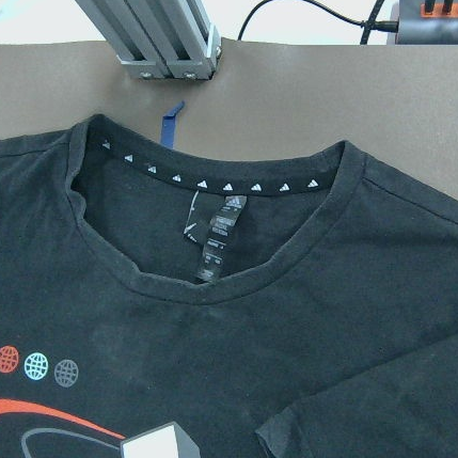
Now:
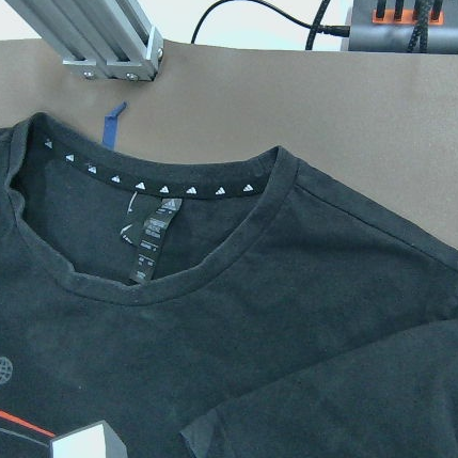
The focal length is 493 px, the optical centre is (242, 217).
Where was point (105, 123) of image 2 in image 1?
[163, 122]
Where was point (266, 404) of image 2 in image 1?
[343, 401]
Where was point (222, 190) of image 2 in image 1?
[286, 186]
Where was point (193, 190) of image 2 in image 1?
[258, 187]
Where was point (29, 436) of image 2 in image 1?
[98, 438]
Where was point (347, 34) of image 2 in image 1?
[395, 29]
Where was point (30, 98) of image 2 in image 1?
[85, 100]
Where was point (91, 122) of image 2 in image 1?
[148, 122]
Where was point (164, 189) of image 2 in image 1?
[228, 187]
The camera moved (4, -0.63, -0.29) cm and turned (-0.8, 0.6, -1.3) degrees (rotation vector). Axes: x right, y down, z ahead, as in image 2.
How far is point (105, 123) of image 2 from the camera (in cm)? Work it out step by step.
Match in image 1: (163, 122)
Lens distortion: small
Corrected for the turn = (163, 122) rotated by (0.8, -0.6, 1.3) degrees = (160, 113)
Parallax in x = 160 - 105 = 55 px
Pixels from centre = 160 - 242 = -82 px
Depth = (focal length · move right - pixels from centre · move ahead) / parallax = (493 · 4 - (-82) · (-0.29)) / 55 = (1972 - 23.78) / 55 = 1948.22 / 55 = 35.4 cm
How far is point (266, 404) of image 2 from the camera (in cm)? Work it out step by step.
Match in image 1: (343, 401)
Lens distortion: small
Corrected for the turn = (343, 401) rotated by (0.8, -0.6, 1.3) degrees = (333, 395)
Parallax in x = 333 - 266 = 67 px
Pixels from centre = 333 - 242 = 91 px
Depth = (focal length · move right - pixels from centre · move ahead) / parallax = (493 · 4 - 91 · (-0.29)) / 67 = (1972 - (-26.39)) / 67 = 1998.39 / 67 = 29.8 cm
